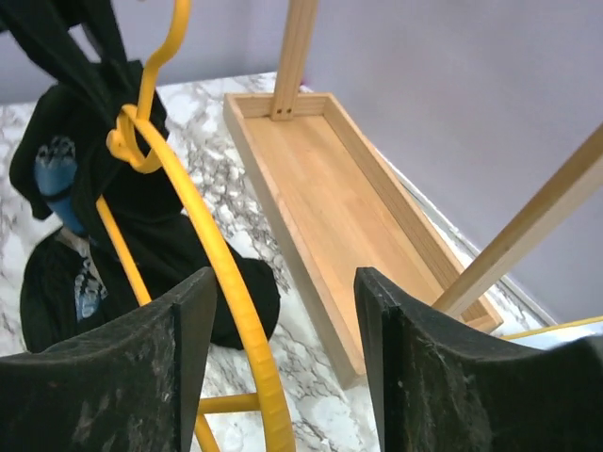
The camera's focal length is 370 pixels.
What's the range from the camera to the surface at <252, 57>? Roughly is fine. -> ~91 centimeters
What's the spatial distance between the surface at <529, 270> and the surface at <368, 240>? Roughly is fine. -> ~27 centimeters
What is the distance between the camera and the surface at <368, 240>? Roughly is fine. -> ~61 centimeters
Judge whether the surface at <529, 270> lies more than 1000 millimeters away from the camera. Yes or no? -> No
